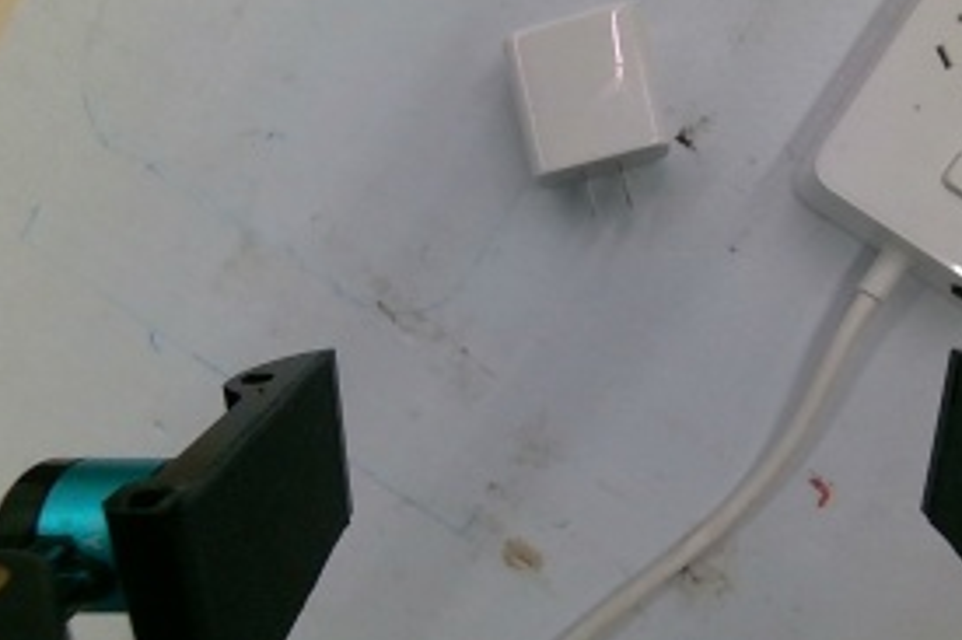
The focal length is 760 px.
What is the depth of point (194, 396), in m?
0.290
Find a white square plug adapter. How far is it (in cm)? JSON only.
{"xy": [578, 57], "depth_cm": 24.3}
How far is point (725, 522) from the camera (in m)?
0.271
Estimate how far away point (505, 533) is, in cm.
28.2
